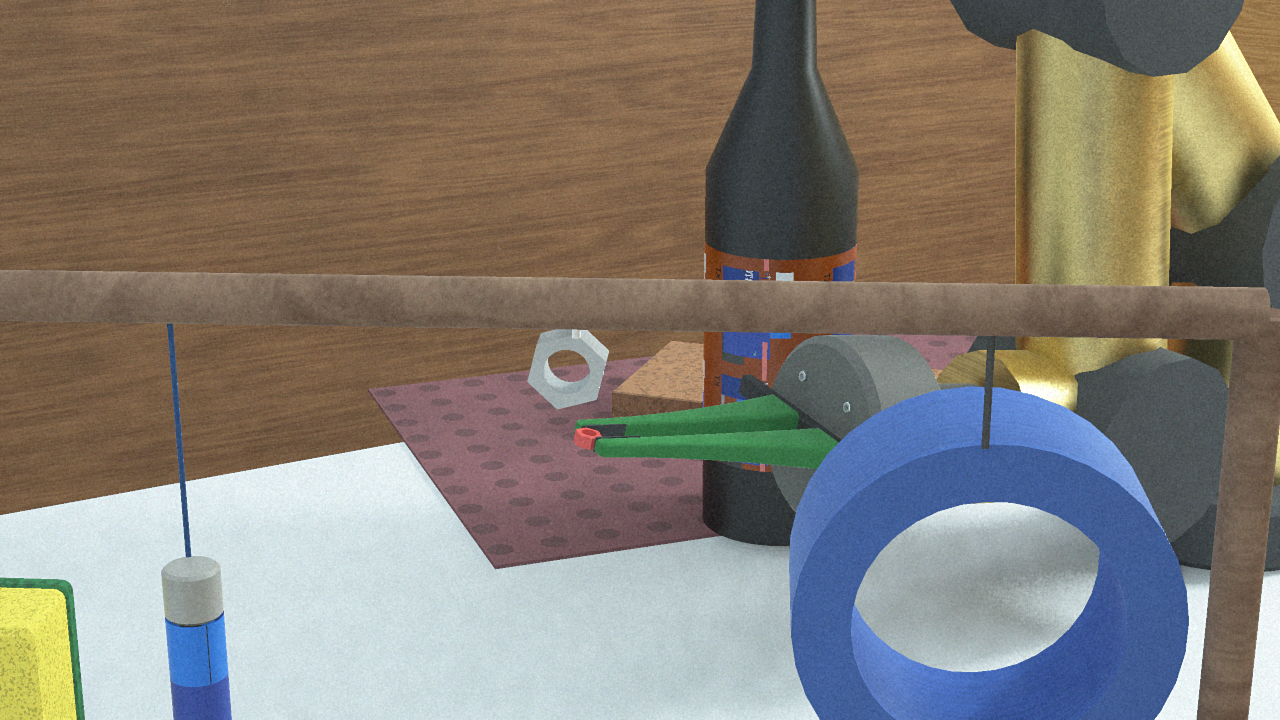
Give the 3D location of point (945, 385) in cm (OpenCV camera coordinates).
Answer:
(13.6, 1.1, 87.0)

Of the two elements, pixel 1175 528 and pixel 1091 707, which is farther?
pixel 1175 528

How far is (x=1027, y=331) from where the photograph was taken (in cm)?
50.9

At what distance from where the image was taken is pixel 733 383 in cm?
97.1

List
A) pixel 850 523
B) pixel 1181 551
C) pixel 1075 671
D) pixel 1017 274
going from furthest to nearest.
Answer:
pixel 1181 551 > pixel 1017 274 > pixel 1075 671 > pixel 850 523

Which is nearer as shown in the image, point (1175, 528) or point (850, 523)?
point (850, 523)

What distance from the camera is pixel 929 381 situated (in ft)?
2.711

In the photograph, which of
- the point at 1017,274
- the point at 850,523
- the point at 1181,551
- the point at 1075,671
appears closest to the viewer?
the point at 850,523

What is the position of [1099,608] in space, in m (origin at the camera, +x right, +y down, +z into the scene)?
(0.135, 0.073, 0.576)

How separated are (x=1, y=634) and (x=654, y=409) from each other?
60.9cm

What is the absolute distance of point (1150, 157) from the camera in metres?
0.858

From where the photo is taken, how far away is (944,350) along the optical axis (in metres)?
1.296

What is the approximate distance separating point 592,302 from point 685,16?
1.075m

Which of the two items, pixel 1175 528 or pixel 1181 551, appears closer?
pixel 1175 528

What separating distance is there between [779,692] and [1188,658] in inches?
7.40

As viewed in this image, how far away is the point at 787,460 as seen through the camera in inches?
31.70

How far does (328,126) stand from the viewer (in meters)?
1.435

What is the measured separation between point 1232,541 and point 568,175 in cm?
106.0

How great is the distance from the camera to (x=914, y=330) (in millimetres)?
511

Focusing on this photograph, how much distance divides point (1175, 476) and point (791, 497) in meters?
0.181

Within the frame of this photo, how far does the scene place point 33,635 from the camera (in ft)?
1.833

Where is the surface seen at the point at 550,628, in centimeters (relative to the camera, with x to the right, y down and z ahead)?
(-4.1, 12.4, 90.4)

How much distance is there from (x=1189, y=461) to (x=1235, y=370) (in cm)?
39.5
